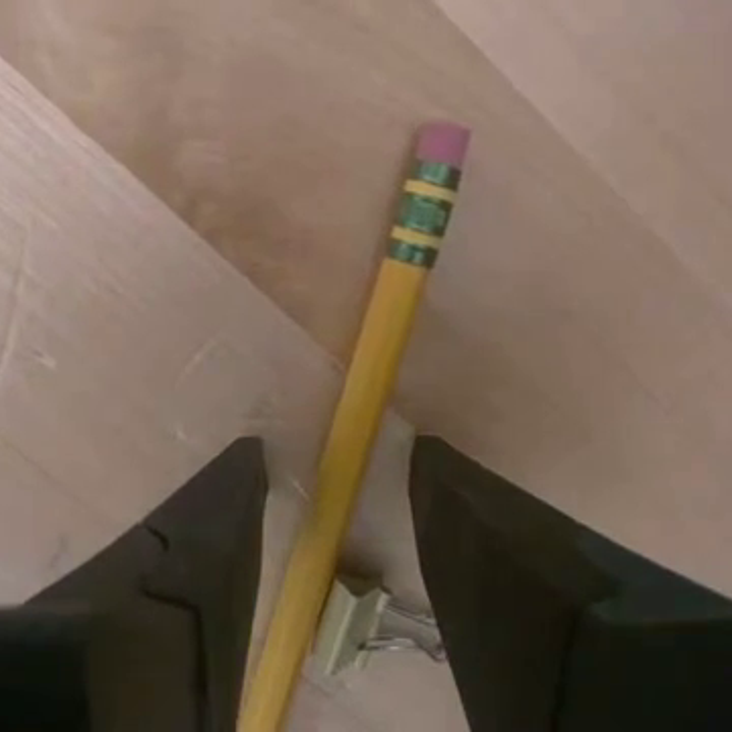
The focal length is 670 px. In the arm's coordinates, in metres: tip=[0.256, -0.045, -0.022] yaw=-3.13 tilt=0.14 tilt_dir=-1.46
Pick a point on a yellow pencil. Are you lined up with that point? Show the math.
Yellow pencil: pixel (444, 139)
Going straight down, the gripper lands at: (350, 479)
Gap right in the picture: about 0.010 m
Gap up in the picture: about 0.052 m
Picture right, in the arm's axes = (cos(yaw), sin(yaw)) = (cos(-3.13), sin(-3.13)) = (-1.000, -0.012)
Picture up, in the arm's axes = (-sin(yaw), cos(yaw)) = (0.012, -1.000)
Move = gap right * picture right + gap up * picture up = 0.010 * (-1.000, -0.012) + 0.052 * (0.012, -1.000) = (-0.009, -0.052) m
Target = tip + move = (0.256, -0.045) + (-0.009, -0.052) = (0.247, -0.097) m
Distance to move = sqrt((-0.009)^2 + (-0.052)^2) = 0.053 m
Lined up (within 0.02 m)? 0.053 >= 0.02, so no
